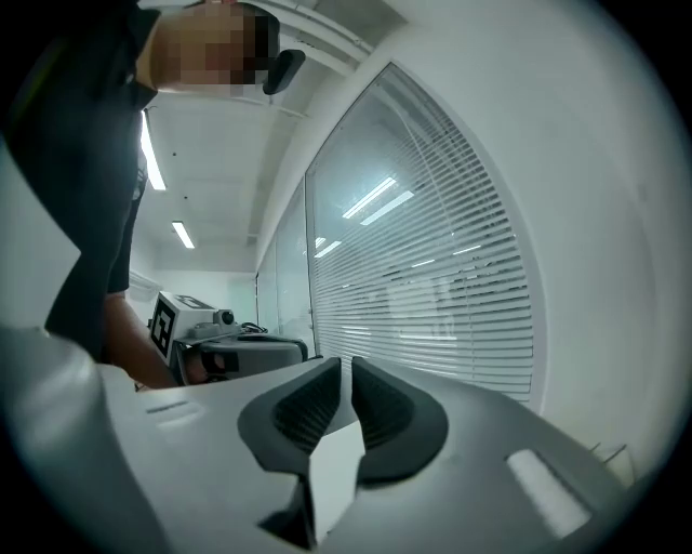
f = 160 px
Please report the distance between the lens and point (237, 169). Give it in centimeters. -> 227.0 cm.
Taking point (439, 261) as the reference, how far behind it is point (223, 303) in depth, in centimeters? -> 352.4 cm.
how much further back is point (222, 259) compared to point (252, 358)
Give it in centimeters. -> 412.3 cm.
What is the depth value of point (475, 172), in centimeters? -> 37.2 cm.
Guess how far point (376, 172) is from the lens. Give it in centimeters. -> 68.9 cm.
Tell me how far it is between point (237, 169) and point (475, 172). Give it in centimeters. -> 337.5 cm.
